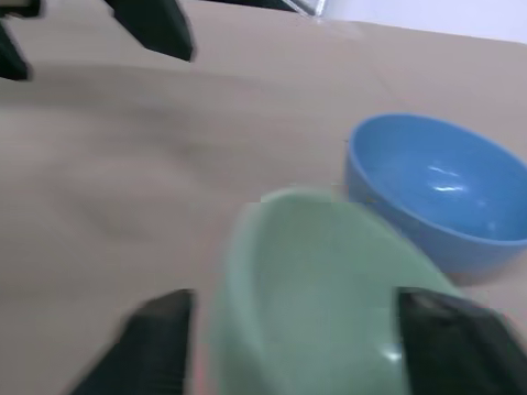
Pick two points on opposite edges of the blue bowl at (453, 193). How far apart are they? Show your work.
Actual size ≈ 12.8 cm
Endpoints: (362, 123), (525, 249)
Apparent size = √((525 - 362)² + (249 - 123)²) = 206 px
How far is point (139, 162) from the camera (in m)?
0.306
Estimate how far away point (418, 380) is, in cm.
8.4
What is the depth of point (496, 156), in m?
0.312
